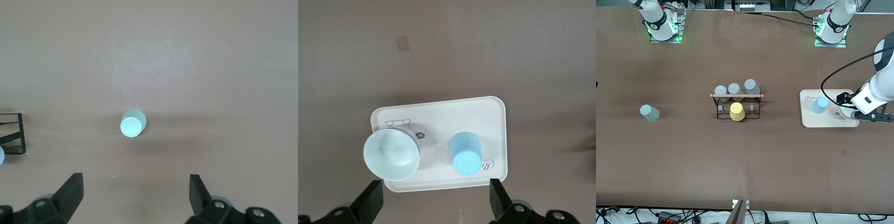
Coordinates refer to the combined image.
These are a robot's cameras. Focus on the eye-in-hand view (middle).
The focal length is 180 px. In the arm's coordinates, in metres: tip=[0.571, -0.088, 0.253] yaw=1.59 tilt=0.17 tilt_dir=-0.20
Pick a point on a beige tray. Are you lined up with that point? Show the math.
Beige tray: pixel (452, 111)
Going straight down, the gripper lands at: (448, 112)
Error right in the picture ~ 0.009 m
Error up in the picture ~ 0.003 m
Picture right, in the arm's axes = (cos(yaw), sin(yaw)) = (cos(1.59), sin(1.59)) = (-0.019, 1.000)
Picture up, in the arm's axes = (-sin(yaw), cos(yaw)) = (-1.000, -0.019)
Move = error right * picture right + error up * picture up = 0.009 * (-0.019, 1.000) + 0.003 * (-1.000, -0.019) = (-0.003, 0.009) m
Goal = tip + move = (0.571, -0.088) + (-0.003, 0.009) = (0.568, -0.079) m
Distance to move = sqrt((-0.003)**2 + 0.009**2) = 0.009 m
Lined up (within 0.02 m)? 0.009 < 0.02, so yes
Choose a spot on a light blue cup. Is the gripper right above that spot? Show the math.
Light blue cup: pixel (466, 153)
Going straight down, the gripper lands at: (448, 112)
Error right in the picture ~ 0.037 m
Error up in the picture ~ -0.058 m
Picture right, in the arm's axes = (cos(yaw), sin(yaw)) = (cos(1.59), sin(1.59)) = (-0.019, 1.000)
Picture up, in the arm's axes = (-sin(yaw), cos(yaw)) = (-1.000, -0.019)
Move = error right * picture right + error up * picture up = 0.037 * (-0.019, 1.000) + (-0.058) * (-1.000, -0.019) = (0.057, 0.038) m
Goal = tip + move = (0.571, -0.088) + (0.057, 0.038) = (0.628, -0.050) m
Distance to move = sqrt(0.057**2 + 0.038**2) = 0.069 m
Lined up (within 0.02 m)? 0.069 >= 0.02, so no
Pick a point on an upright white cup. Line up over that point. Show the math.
Upright white cup: pixel (391, 154)
Going straight down, the gripper lands at: (448, 112)
Error right in the picture ~ -0.133 m
Error up in the picture ~ -0.092 m
Picture right, in the arm's axes = (cos(yaw), sin(yaw)) = (cos(1.59), sin(1.59)) = (-0.019, 1.000)
Picture up, in the arm's axes = (-sin(yaw), cos(yaw)) = (-1.000, -0.019)
Move = error right * picture right + error up * picture up = -0.133 * (-0.019, 1.000) + (-0.092) * (-1.000, -0.019) = (0.095, -0.131) m
Goal = tip + move = (0.571, -0.088) + (0.095, -0.131) = (0.666, -0.219) m
Distance to move = sqrt(0.095**2 + (-0.131)**2) = 0.162 m
Already lined up (within 0.02 m)? 0.162 >= 0.02, so no
